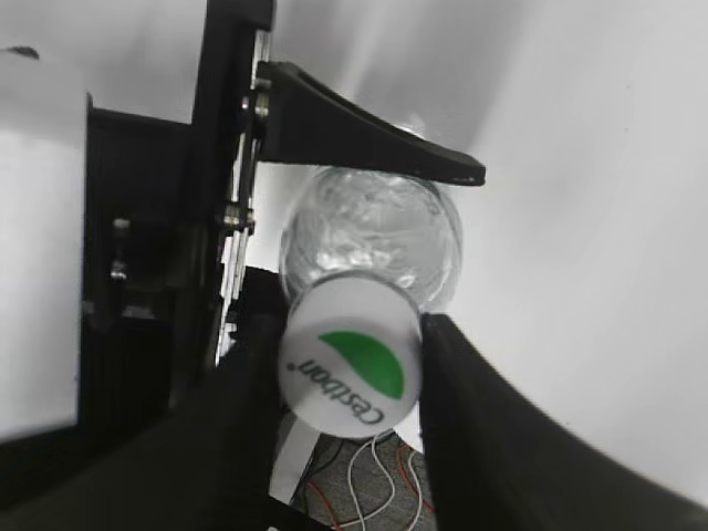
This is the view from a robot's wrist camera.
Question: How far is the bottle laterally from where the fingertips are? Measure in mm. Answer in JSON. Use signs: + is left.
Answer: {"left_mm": -7}

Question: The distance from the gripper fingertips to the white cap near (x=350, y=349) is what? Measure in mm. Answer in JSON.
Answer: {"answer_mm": 16}

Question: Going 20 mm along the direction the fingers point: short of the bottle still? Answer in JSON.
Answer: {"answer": true}

